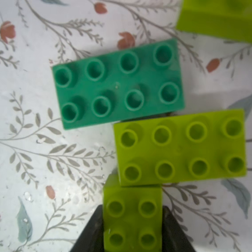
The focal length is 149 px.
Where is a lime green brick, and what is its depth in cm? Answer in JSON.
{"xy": [131, 233], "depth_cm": 7.7}
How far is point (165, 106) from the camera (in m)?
0.073
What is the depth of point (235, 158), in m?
0.071
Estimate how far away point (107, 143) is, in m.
0.097
